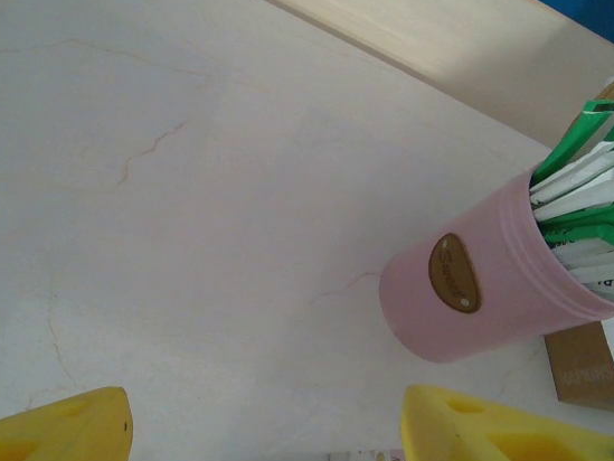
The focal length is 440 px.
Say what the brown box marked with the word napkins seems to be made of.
Wood or cardboard

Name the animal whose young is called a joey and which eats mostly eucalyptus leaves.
Koala

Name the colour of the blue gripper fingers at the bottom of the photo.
They're yellow, not blue

How far does the pink sachet cup at [482, 284] sit from the gripper fingertips, in centimetres?
23.9 centimeters

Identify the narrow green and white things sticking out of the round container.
Paper sachets or sticks

